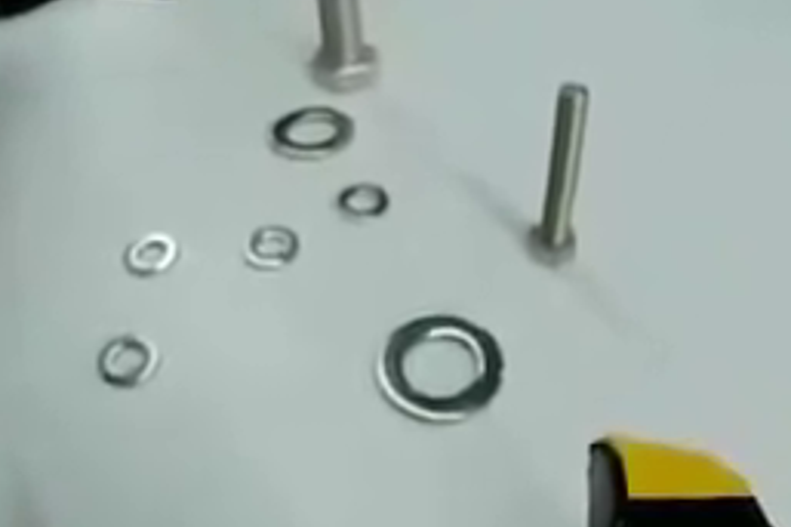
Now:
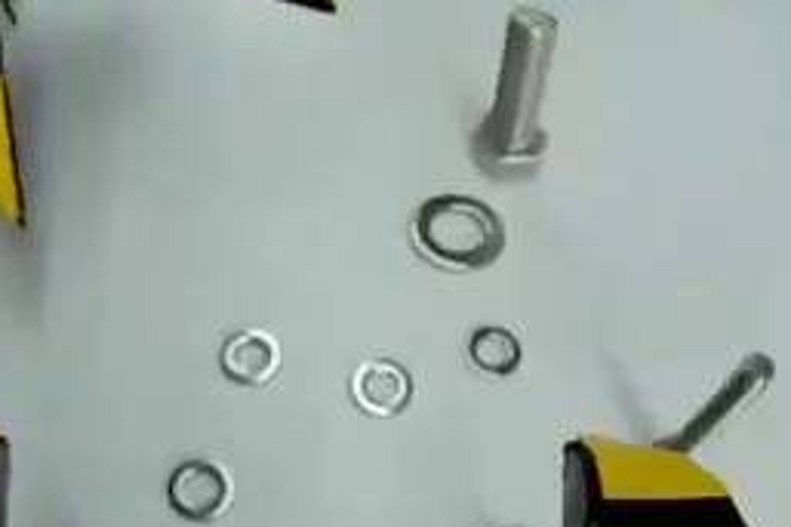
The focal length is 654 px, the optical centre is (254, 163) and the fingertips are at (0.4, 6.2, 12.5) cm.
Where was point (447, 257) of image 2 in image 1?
[307, 149]
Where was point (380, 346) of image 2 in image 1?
[262, 219]
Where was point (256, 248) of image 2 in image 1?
[141, 178]
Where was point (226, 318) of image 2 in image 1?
[124, 231]
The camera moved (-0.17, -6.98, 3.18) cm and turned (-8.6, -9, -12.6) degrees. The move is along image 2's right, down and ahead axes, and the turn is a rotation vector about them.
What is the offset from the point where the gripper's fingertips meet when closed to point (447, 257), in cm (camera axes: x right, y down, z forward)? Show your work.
Match in image 1: (307, 149)
Lens distortion: small
Corrected for the turn = (307, 149) rotated by (8.6, 9, 12.6) degrees = (426, 73)
Shift in y = 73 − 257 = -184 px
Pixels from centre = 73 − 163 = -90 px
Depth = (focal length × move down − pixels from centre × move ahead) / shift = (654 × (-6.98) − (-90) × 3.18) / (-184) = (-4564.92 − (-286.2)) / (-184) = -4278.72 / (-184) = 23.3 cm
Right of the camera ≈ 7.1 cm
Down from the camera ≈ 3.5 cm
Offset = (right, down, depth) − fingertips = (7.1, 3.5, 23.3) − (0.4, 6.2, 12.5) = (6.7, -2.7, 10.8) cm
Is that point where the fingertips would close? no
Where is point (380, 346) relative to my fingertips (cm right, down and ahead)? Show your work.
Match in image 1: (262, 219)
Lens distortion: small
Corrected for the turn = (262, 219) rotated by (8.6, 9, 12.6) degrees = (363, 133)
Shift in y = 133 − 346 = -213 px
Pixels from centre = 133 − 163 = -30 px
Depth = (focal length × move down − pixels from centre × move ahead) / shift = (654 × (-6.98) − (-30) × 3.18) / (-213) = (-4564.92 − (-95.4)) / (-213) = -4469.52 / (-213) = 21.0 cm
Right of the camera ≈ 4.2 cm
Down from the camera ≈ 6.1 cm
Offset = (right, down, depth) − fingertips = (4.2, 6.1, 21.0) − (0.4, 6.2, 12.5) = (3.8, -0.1, 8.5) cm
Is that point where the fingertips would close? no
